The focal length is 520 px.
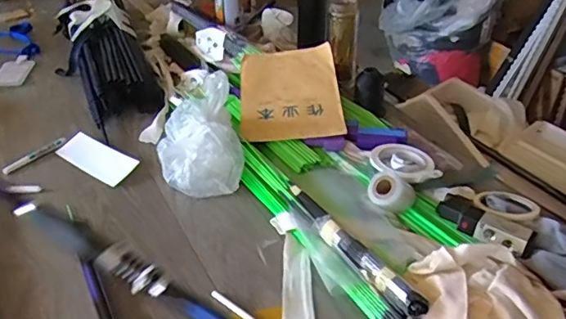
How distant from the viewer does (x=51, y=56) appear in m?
1.26

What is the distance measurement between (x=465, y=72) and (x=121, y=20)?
1921 millimetres

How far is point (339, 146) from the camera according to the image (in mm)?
896

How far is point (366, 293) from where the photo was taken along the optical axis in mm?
647

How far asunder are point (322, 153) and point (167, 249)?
0.31 m

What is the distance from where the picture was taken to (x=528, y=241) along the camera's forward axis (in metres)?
0.72

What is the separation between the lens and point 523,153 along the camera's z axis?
123.8 centimetres

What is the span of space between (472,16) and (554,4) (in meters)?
0.36

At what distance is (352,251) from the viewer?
0.67 metres

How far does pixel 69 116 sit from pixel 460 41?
2.08m

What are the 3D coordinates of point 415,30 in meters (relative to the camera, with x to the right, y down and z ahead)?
(0.665, -0.644, 2.625)

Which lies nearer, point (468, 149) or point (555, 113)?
point (468, 149)

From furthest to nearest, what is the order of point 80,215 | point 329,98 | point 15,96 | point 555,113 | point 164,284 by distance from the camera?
point 555,113
point 15,96
point 329,98
point 80,215
point 164,284

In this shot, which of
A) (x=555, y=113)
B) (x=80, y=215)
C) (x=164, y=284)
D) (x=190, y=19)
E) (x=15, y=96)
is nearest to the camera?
(x=164, y=284)

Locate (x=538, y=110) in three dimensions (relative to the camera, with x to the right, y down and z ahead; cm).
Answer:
(116.9, -22.3, 240.0)

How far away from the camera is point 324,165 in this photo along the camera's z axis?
2.868 feet

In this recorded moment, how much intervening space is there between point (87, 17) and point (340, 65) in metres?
0.62

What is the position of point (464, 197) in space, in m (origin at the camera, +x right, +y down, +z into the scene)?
(0.280, 0.059, 0.808)

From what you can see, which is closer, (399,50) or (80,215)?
(80,215)

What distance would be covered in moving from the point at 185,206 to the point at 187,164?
67 mm

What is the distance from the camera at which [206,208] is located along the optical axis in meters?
0.83

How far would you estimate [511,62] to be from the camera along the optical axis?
2.55 m
